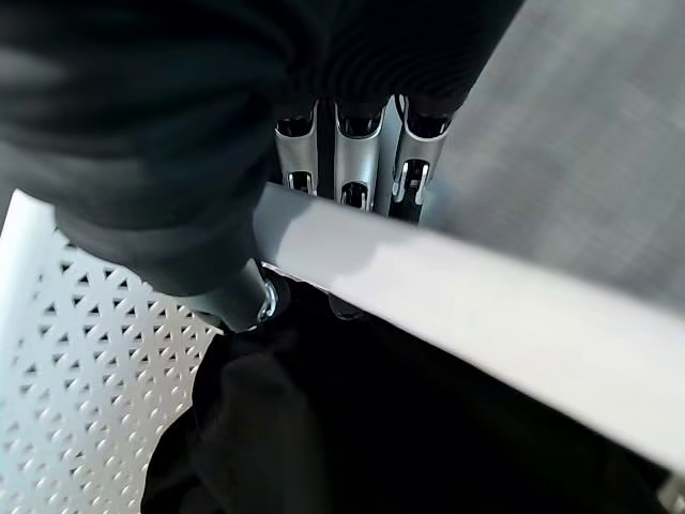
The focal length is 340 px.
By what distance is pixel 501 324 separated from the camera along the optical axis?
0.084m

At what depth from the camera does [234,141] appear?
6.3 centimetres

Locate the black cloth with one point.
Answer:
(376, 428)

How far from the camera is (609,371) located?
0.078 metres

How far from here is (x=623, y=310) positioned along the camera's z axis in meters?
0.076

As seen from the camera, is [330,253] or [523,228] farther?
[523,228]

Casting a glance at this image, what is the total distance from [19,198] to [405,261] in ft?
0.452

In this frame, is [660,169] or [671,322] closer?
[671,322]

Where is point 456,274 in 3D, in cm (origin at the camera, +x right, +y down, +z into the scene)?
(3.2, 0.1, 8.3)

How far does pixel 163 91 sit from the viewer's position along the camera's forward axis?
0.060m

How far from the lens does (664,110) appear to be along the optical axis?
1.802ft

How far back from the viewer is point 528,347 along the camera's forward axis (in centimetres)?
8.3

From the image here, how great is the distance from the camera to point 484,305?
0.083 meters

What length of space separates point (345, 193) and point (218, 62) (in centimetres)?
6.5

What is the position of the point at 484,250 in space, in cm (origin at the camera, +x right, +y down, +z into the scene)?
(4.0, -0.6, 8.5)

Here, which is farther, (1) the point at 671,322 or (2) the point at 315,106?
(2) the point at 315,106

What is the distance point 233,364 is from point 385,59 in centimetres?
15.3

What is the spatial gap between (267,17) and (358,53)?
2.0 centimetres
